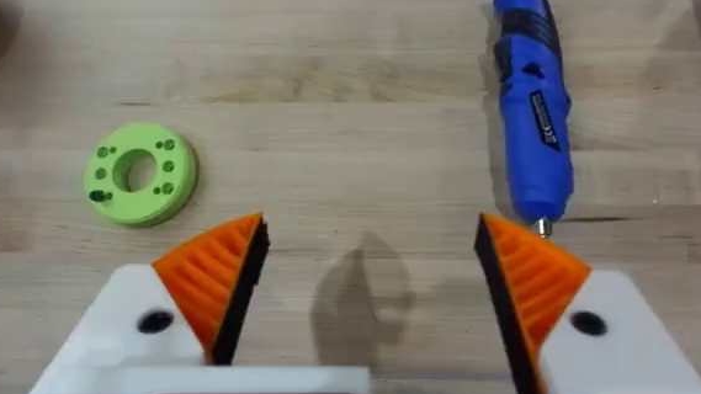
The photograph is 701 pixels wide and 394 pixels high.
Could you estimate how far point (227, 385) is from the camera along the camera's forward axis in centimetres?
12.2

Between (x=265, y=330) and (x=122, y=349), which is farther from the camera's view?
(x=265, y=330)

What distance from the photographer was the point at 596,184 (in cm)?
36.2

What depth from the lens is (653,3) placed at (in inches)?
15.64

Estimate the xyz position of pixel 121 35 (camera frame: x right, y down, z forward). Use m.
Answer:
(-0.221, -0.156, 0.438)

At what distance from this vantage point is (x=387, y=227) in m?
0.369

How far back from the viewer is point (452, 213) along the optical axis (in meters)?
0.367

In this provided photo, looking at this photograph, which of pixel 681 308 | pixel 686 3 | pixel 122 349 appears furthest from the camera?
pixel 686 3

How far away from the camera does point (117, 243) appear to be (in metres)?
0.385

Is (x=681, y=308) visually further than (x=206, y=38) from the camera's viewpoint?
No

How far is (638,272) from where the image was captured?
343 mm

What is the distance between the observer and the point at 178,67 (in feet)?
1.390

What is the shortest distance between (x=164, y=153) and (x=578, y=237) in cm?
34.4

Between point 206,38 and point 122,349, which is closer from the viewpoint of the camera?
point 122,349

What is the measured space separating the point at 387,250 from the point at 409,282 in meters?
0.031

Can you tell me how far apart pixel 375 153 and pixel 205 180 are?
0.149 m

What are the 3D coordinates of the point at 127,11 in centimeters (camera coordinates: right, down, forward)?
(-21.8, -18.2, 44.4)

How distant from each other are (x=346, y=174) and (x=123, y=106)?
0.217 m

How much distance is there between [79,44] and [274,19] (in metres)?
0.190

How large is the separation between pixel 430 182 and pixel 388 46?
0.135m

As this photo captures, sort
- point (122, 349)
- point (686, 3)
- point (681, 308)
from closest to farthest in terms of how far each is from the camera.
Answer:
1. point (122, 349)
2. point (681, 308)
3. point (686, 3)

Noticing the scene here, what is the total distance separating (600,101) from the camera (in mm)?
379

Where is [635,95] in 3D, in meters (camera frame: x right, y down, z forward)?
(0.243, -0.087, 0.378)
